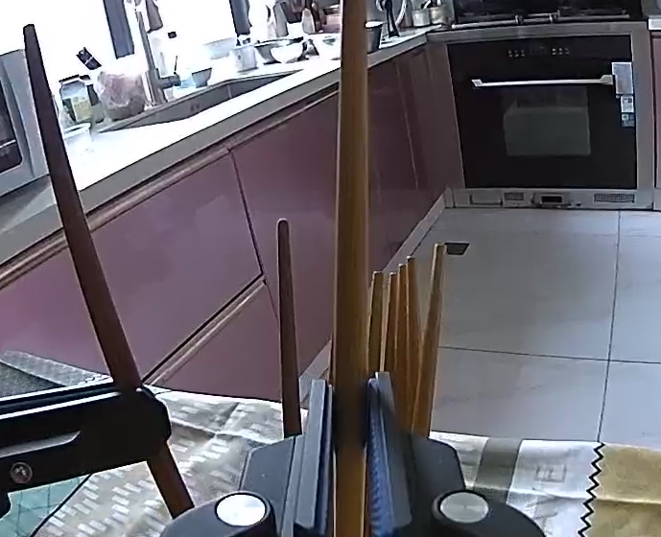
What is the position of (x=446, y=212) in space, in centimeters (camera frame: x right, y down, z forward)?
(51.5, -24.8, 257.9)

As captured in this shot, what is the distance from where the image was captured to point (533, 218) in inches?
93.12

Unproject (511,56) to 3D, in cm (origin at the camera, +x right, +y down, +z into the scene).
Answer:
(72.4, -84.8, 217.2)

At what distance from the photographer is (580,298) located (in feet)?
5.830

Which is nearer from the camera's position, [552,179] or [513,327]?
[513,327]

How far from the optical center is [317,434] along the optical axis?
0.099 metres

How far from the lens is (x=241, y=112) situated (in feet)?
4.153

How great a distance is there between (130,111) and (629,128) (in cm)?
183.2

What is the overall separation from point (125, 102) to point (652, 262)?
1.802 metres

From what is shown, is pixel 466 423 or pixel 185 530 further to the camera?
pixel 466 423

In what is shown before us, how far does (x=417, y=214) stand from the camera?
91.20 inches

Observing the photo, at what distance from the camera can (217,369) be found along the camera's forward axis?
122.5 cm

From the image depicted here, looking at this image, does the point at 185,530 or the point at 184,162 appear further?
the point at 184,162

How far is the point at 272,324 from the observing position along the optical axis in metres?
1.403

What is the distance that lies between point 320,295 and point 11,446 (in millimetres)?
1494

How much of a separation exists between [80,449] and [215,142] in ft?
3.712

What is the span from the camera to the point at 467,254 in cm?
220.4
